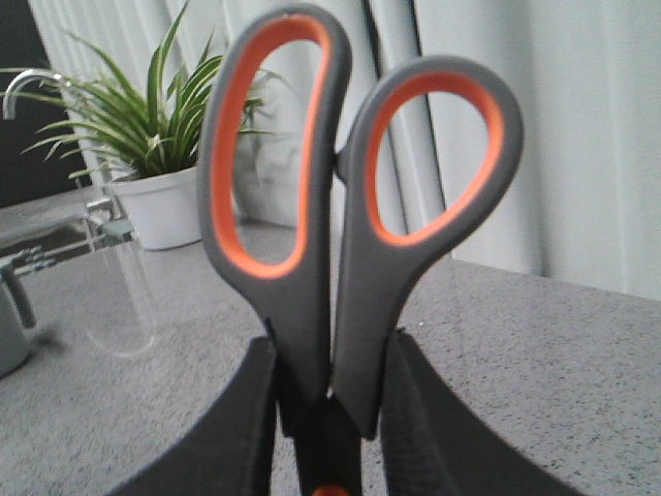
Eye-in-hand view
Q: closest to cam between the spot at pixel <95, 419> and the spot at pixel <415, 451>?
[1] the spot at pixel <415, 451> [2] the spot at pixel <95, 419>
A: [1]
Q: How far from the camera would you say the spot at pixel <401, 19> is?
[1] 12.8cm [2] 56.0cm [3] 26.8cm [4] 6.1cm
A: [2]
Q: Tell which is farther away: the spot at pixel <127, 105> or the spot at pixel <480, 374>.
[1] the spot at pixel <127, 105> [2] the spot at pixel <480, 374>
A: [1]
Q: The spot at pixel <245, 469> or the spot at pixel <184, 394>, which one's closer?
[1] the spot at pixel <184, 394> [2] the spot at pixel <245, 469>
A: [2]
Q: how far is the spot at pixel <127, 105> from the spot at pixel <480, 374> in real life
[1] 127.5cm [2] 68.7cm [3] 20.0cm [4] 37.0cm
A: [2]
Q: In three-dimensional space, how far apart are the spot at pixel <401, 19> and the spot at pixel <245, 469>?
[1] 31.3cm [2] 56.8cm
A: [2]
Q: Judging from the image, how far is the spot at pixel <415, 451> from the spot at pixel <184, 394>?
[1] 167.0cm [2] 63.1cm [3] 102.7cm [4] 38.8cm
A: [4]
